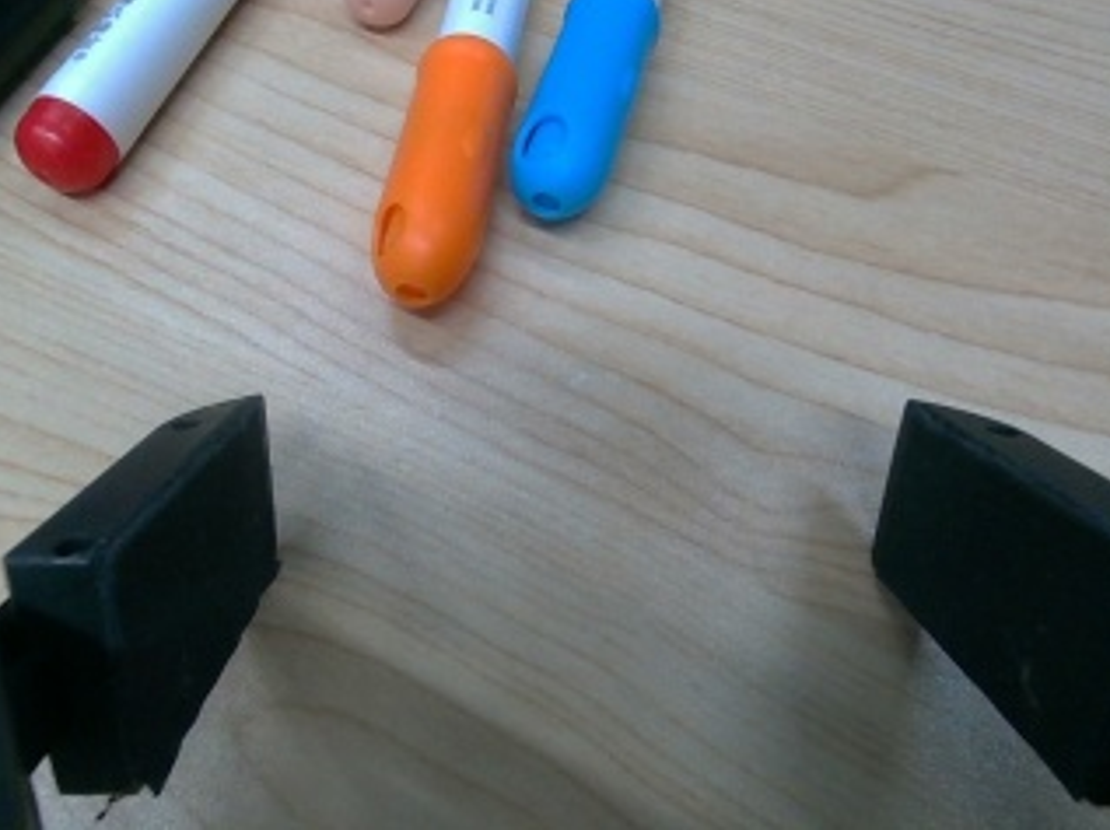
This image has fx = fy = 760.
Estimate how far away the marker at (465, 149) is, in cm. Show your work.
True span: about 1.6 cm
Edges: (402, 131), (503, 160)
Span in pixels = sqrt((503 - 402)^2 + (160 - 131)^2) = 105 px
Depth = focal length * true span / span in pixels = 760 * 1.6 / 105 = 11.6 cm
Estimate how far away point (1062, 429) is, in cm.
11.1
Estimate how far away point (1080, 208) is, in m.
0.129
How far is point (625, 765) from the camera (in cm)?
9.1
